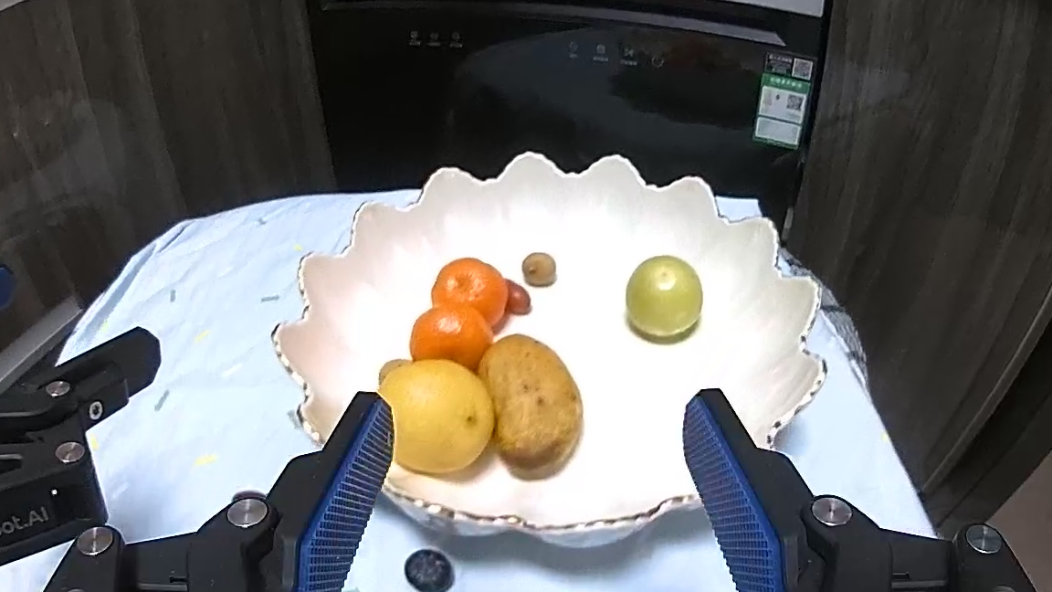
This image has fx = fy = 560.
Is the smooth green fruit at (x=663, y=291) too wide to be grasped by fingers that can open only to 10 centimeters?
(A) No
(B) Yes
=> A
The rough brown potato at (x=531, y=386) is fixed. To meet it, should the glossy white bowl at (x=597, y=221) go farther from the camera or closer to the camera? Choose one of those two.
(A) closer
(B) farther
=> A
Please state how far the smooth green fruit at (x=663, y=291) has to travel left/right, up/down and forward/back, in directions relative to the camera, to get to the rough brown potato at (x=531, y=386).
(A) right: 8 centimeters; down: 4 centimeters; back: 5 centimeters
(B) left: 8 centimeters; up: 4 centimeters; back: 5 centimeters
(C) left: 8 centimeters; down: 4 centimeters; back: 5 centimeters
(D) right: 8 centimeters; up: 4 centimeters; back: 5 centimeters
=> C
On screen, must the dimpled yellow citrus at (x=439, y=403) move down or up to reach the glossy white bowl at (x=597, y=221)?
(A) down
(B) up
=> B
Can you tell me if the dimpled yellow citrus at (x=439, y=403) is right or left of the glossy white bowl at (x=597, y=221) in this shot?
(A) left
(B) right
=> A
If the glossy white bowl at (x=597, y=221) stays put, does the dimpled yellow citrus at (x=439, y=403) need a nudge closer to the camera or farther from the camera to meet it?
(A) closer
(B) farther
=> B
